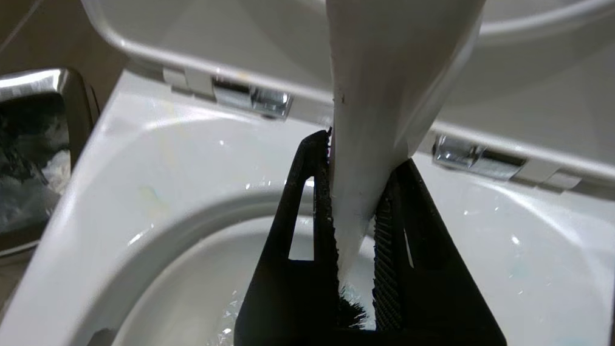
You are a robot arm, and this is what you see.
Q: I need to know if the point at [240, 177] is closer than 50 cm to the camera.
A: Yes.
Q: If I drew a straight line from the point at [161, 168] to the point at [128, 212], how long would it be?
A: roughly 4.0 cm
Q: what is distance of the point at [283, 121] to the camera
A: Looks like 31.0 cm.
